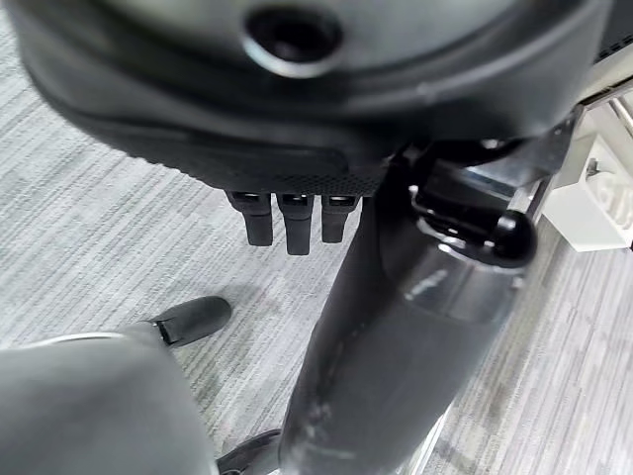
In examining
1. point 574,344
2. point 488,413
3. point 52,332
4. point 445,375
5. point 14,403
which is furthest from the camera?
point 574,344

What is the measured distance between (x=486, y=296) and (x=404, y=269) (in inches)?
0.62

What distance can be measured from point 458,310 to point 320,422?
50mm

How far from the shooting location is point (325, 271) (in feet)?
2.183

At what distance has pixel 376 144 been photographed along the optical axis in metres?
0.057

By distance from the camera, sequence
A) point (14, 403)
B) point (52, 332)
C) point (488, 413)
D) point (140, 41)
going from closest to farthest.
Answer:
point (140, 41) → point (14, 403) → point (52, 332) → point (488, 413)

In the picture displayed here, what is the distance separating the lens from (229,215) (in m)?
0.603

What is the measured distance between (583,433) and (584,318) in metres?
0.347

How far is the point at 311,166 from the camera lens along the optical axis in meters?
0.066

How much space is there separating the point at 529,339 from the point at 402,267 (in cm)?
98.3

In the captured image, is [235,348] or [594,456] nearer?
[235,348]

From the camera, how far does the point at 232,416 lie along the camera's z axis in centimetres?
56.9

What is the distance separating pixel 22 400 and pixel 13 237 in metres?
0.496

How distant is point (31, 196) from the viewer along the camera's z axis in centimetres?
49.7

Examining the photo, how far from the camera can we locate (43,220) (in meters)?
0.499

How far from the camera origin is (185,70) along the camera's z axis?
0.151 ft

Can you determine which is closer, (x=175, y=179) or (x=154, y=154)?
(x=154, y=154)

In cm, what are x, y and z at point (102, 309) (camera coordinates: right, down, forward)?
(-39.4, 10.4, 51.7)

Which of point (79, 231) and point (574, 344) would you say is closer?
point (79, 231)

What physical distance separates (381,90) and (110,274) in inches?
24.56

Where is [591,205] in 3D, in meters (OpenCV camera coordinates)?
(0.713, -0.119, 0.818)

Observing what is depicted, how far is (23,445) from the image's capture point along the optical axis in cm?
13.2

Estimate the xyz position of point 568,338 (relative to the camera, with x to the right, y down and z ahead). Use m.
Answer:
(0.710, 0.269, 0.897)
